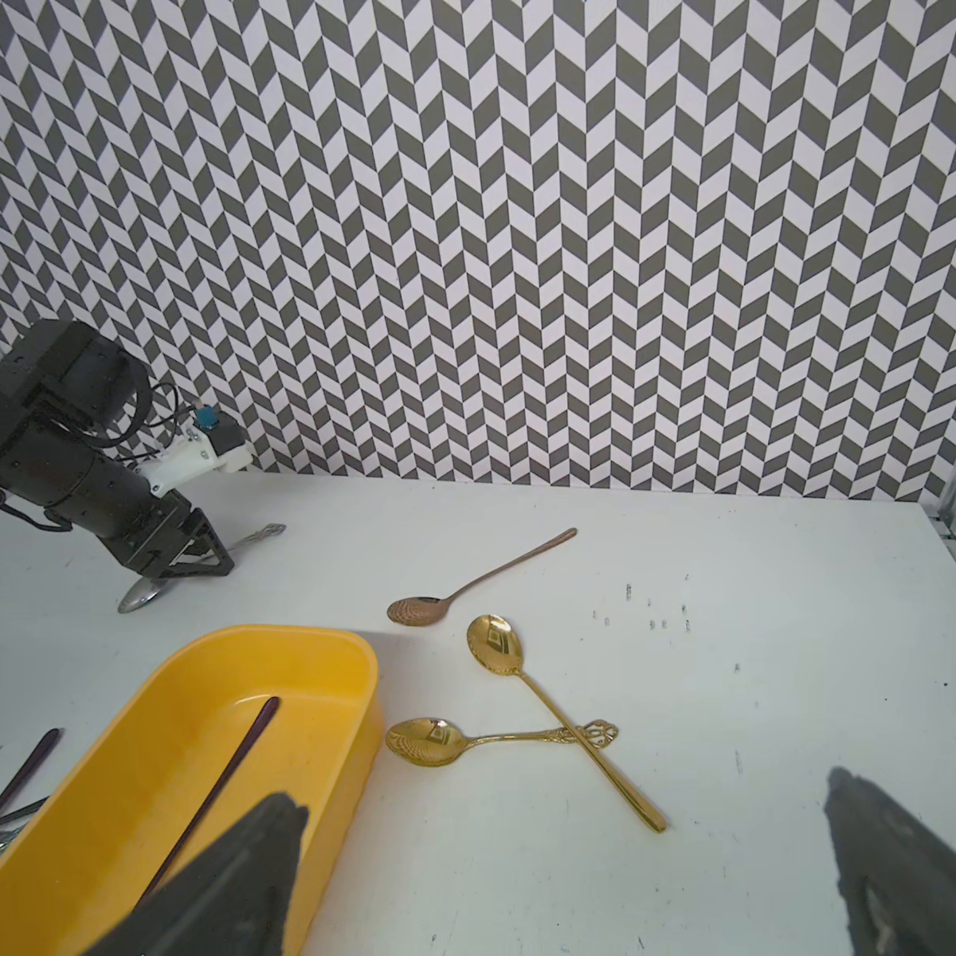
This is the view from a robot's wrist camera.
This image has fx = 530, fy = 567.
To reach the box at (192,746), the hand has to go left.
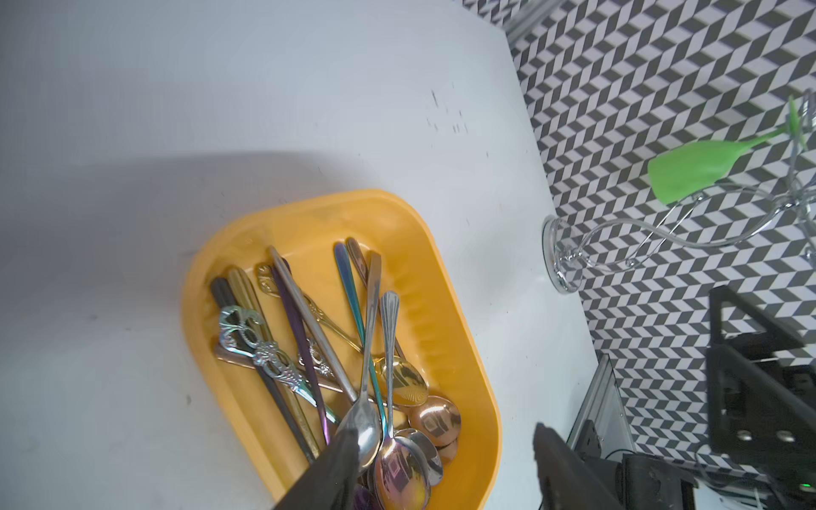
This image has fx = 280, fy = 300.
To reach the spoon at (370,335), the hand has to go left.
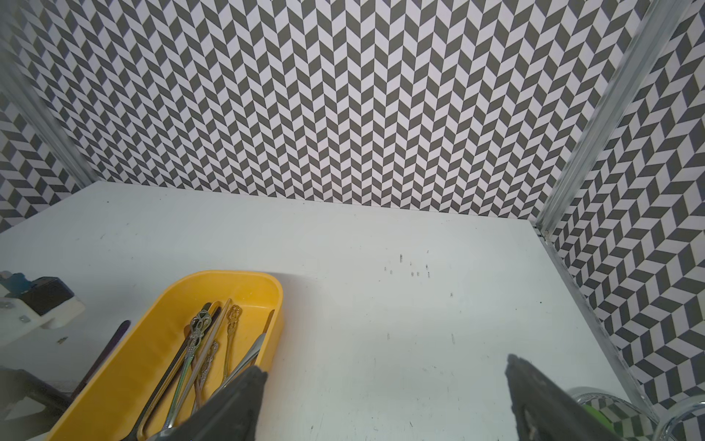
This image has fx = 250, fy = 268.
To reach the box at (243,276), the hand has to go left.
